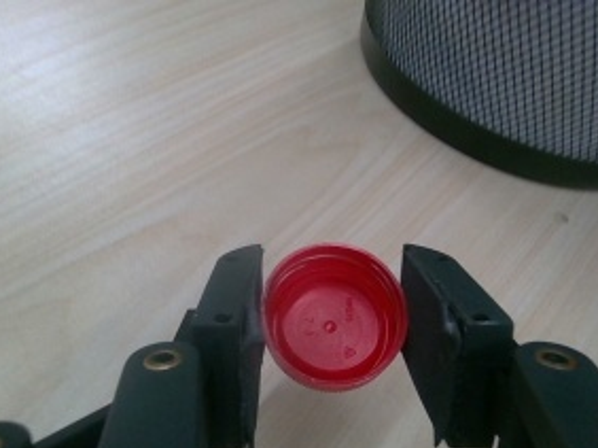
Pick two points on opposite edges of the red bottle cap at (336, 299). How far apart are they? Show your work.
Actual size ≈ 2.9 cm
Endpoints: (336, 245), (336, 391)
Size in the image = 391 − 245 = 146 px
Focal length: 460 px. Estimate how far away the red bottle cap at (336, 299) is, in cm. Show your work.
Depth = focal length × actual size / size in the image = 460 × 2.9 / 146 = 9.1 cm
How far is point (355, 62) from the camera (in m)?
0.241
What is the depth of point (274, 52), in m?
0.236
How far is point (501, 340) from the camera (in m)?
0.073
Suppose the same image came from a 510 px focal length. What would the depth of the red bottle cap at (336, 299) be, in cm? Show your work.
Depth = focal length × actual size / size in the image = 510 × 2.9 / 146 = 10.1 cm
